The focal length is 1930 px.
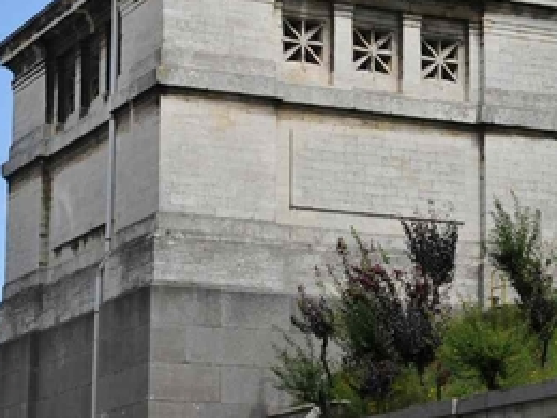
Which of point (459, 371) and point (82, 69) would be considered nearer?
point (459, 371)

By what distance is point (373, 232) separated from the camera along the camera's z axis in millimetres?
33412

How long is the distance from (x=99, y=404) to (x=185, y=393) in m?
2.20

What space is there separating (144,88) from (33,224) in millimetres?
5735

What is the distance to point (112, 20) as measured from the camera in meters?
34.2

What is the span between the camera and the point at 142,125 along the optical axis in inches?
1285

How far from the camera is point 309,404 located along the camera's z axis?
30383 mm

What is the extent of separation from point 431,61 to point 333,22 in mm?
2106

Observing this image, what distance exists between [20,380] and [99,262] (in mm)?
3641

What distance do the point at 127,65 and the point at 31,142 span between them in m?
4.84

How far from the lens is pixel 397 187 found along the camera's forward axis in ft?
111

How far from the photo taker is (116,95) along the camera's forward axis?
1324 inches

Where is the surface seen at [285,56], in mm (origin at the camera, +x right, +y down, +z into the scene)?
(129, -2644, 33470)

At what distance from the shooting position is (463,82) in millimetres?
34921

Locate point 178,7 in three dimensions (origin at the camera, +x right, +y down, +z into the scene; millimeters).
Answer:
(-1670, -3380, 32400)

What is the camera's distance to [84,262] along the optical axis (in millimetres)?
34652

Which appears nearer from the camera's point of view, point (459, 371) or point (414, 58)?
point (459, 371)

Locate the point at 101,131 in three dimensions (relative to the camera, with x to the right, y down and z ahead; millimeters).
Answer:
(-3144, -1376, 34526)

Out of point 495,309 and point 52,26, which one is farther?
point 52,26

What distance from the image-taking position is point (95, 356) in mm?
33034

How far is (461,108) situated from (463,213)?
74.9 inches
